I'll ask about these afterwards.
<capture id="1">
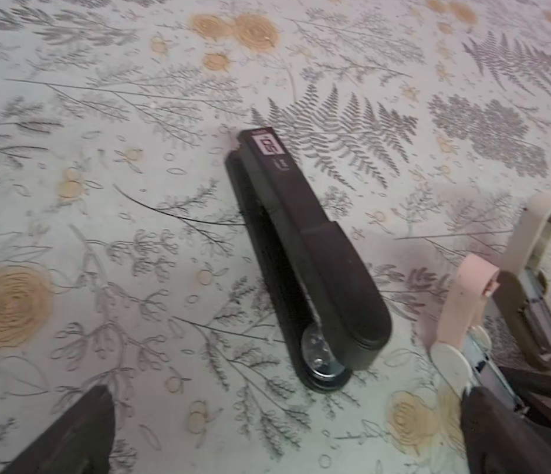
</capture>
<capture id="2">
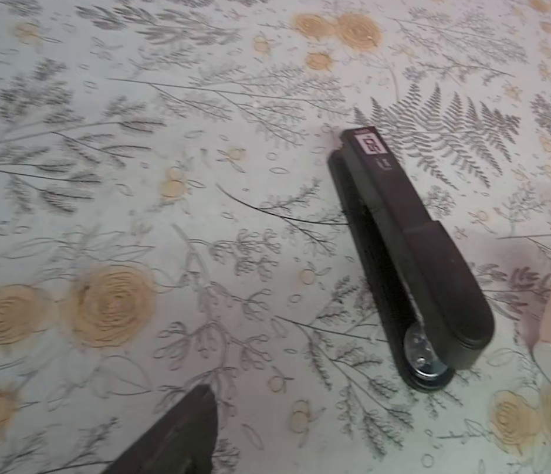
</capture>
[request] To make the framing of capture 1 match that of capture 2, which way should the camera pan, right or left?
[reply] left
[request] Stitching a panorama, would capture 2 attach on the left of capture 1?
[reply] yes
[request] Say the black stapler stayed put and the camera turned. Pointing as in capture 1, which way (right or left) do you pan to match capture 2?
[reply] left
